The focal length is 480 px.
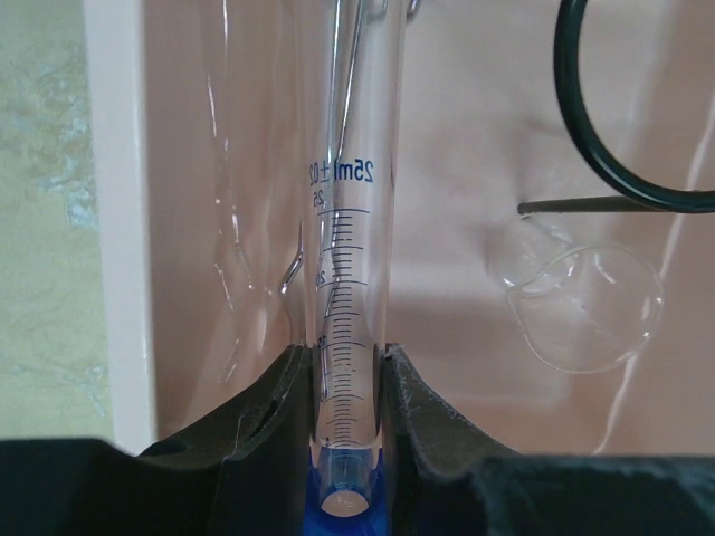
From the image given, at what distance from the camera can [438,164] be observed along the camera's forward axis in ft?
0.78

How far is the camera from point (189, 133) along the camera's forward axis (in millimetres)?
228

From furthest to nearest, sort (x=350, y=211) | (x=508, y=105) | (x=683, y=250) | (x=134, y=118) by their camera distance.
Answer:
(x=508, y=105) → (x=683, y=250) → (x=350, y=211) → (x=134, y=118)

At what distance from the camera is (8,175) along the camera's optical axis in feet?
0.80

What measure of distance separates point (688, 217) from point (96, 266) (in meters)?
0.29

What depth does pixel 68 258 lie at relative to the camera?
0.26 m

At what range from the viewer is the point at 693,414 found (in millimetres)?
187

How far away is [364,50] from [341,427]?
101 mm

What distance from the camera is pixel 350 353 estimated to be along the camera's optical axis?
0.13 meters

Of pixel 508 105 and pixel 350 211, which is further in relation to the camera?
pixel 508 105

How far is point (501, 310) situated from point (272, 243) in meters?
0.13

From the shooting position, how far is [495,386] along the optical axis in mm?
279

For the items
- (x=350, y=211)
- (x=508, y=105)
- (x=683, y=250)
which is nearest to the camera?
(x=350, y=211)

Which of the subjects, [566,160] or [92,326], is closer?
[566,160]

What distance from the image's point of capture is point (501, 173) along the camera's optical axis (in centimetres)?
23.8

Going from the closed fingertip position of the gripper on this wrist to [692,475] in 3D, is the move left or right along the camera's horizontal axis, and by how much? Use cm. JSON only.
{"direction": "right", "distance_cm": 2.5}

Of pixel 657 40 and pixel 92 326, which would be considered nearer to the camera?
pixel 657 40

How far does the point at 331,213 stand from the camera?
0.12 meters

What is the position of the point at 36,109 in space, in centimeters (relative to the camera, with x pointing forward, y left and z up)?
(23.3, 15.4, 7.6)

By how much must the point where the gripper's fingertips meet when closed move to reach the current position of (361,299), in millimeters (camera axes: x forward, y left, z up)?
(-21, -4, 18)

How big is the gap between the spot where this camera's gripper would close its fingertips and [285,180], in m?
0.12

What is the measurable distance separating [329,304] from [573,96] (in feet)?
0.26

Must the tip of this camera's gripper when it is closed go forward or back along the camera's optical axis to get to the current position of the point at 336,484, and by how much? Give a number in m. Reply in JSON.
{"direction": "back", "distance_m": 0.020}

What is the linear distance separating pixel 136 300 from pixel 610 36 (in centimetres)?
22.9

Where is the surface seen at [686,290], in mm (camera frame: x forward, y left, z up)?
(198, -140, -10)

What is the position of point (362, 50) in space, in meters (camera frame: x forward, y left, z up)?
(0.127, -0.001, 0.058)

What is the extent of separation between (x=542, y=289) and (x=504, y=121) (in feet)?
0.30
